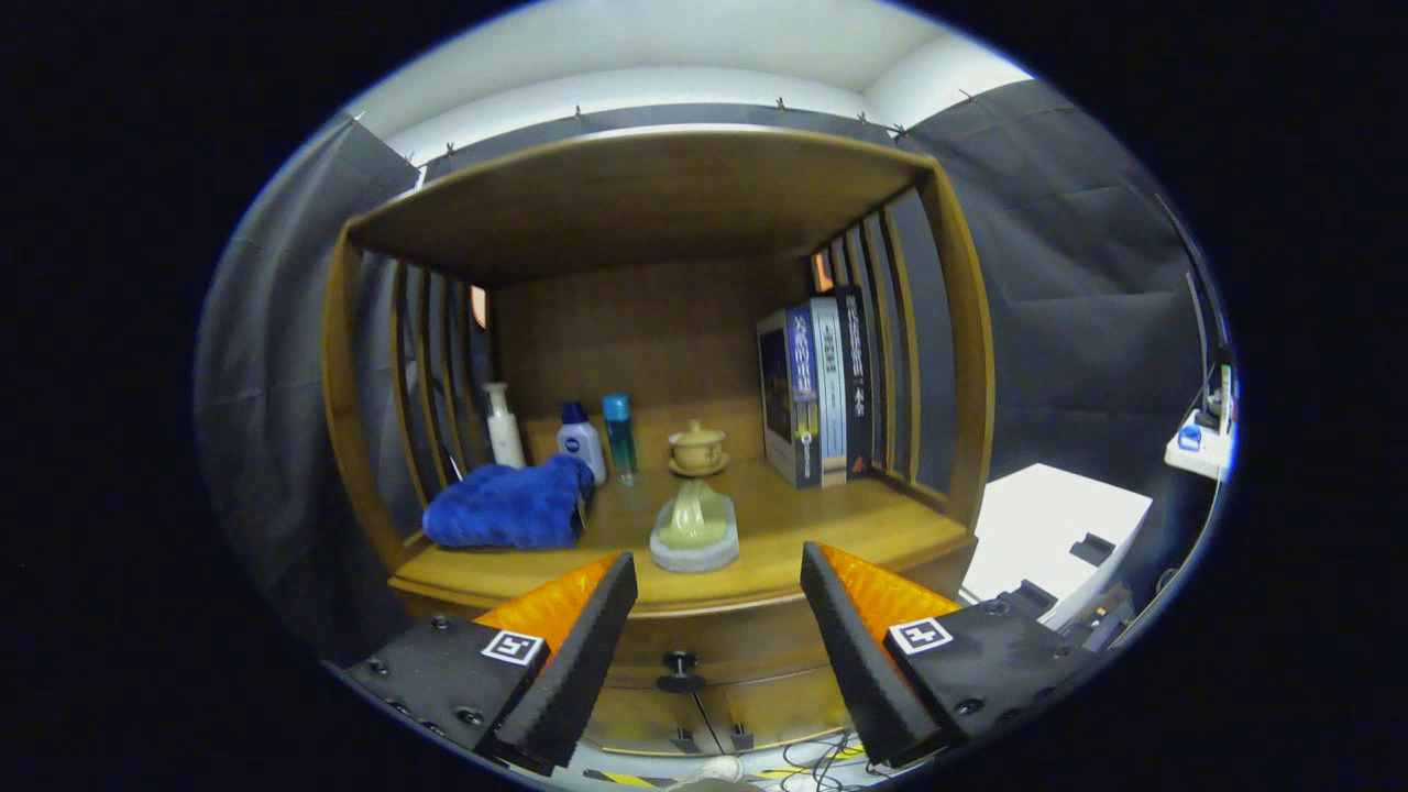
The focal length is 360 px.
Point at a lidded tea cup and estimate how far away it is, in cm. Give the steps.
Pixel: (699, 450)
Edge pixels: (668, 448), (723, 448)
Apparent size = 723 - 668 = 55 px
Real size ≈ 7.7 cm
Depth = focal length · real size / apparent size = 360 · 7.7 / 55 = 50.4 cm
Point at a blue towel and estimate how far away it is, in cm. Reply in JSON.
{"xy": [508, 507], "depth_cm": 28.3}
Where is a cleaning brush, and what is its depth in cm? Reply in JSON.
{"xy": [693, 528], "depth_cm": 26.9}
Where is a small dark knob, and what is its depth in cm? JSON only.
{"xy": [680, 662], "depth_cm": 21.5}
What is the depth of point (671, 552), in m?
0.26
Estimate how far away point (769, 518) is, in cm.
34.8
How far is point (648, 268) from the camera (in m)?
0.52
